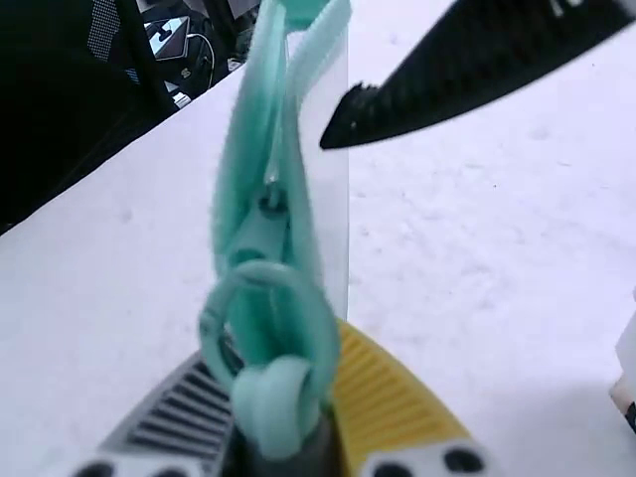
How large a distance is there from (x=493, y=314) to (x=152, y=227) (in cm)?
32.3

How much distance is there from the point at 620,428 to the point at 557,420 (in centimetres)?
2.9

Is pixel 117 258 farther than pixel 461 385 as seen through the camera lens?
Yes

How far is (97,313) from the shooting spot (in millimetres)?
381

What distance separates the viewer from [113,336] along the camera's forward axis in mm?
360

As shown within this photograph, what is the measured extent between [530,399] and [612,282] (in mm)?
99

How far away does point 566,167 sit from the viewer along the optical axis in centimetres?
36.4

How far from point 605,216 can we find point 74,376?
40.9 cm

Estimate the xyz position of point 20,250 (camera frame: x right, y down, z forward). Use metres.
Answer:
(-0.305, 0.013, 0.460)

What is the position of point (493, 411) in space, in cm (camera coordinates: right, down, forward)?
(9.6, 9.6, 24.9)

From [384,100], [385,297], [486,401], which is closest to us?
[384,100]

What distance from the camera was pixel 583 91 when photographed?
1.391 feet

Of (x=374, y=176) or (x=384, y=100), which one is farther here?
(x=374, y=176)

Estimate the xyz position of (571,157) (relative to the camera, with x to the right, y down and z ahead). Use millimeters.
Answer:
(208, -66, 370)

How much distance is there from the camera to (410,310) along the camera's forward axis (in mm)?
309

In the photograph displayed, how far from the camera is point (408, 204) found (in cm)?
38.2

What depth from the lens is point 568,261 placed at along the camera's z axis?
0.303 m

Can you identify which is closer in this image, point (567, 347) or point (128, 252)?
point (567, 347)

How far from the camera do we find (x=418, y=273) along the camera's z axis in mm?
329

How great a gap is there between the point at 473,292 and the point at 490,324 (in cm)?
2.7

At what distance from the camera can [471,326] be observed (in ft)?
0.948

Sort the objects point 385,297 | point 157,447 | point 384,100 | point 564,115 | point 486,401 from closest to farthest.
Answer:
point 157,447 → point 384,100 → point 486,401 → point 385,297 → point 564,115

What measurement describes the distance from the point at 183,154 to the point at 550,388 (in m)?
0.431
